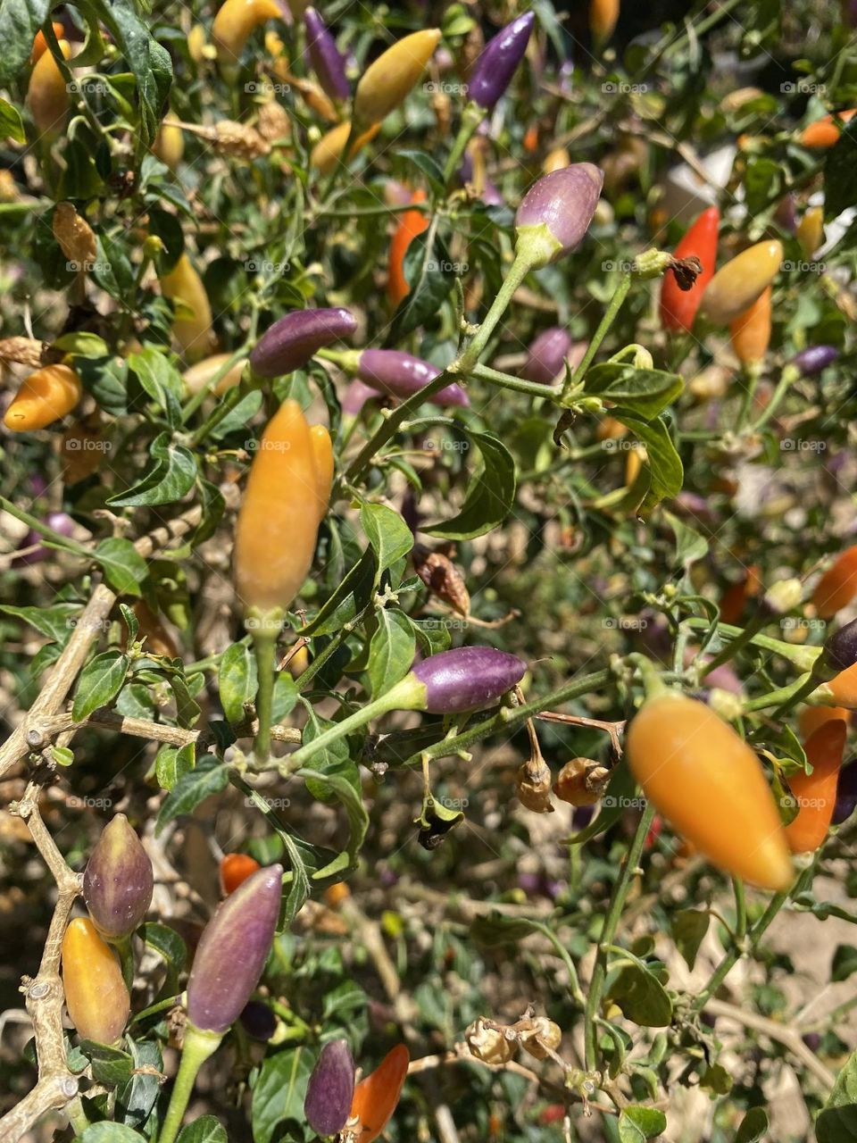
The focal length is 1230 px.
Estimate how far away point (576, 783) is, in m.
0.236
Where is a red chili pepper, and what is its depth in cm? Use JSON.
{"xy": [816, 788], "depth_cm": 23.0}
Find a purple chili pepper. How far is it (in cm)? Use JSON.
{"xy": [235, 951], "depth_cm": 18.0}
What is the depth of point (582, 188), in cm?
20.7
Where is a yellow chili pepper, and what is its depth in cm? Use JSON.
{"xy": [94, 984], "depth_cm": 20.0}
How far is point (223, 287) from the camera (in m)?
0.292
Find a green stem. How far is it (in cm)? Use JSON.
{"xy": [611, 933], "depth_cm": 23.1}
